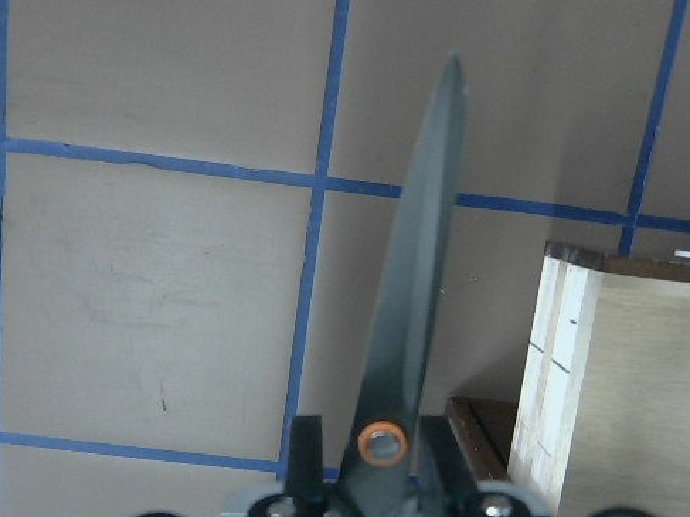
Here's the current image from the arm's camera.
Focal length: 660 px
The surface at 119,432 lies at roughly 0.537 metres from the camera.
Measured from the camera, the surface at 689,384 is 0.367 metres away.
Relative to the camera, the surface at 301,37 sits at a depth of 0.479 metres.
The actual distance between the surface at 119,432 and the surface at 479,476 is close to 0.292 metres.
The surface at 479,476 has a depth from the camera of 0.431 metres.
